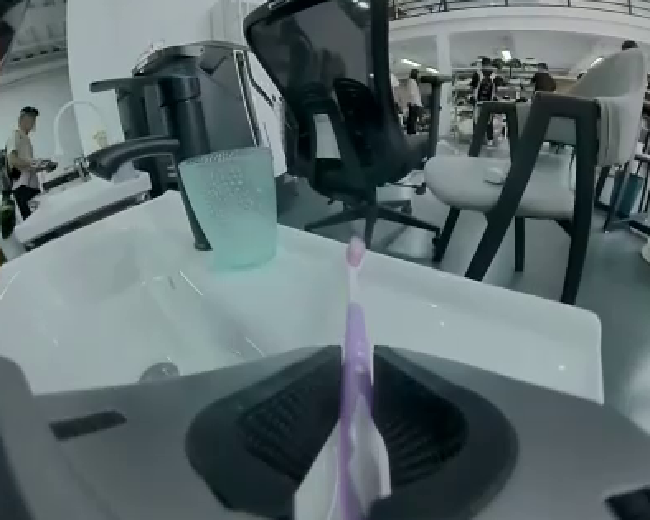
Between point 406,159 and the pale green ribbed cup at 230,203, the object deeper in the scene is point 406,159.
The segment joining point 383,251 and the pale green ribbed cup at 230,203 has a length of 37.2 in.
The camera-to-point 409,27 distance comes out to 135.0 in.
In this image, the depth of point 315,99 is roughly 27.1 in.
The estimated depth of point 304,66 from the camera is 24.4 in.
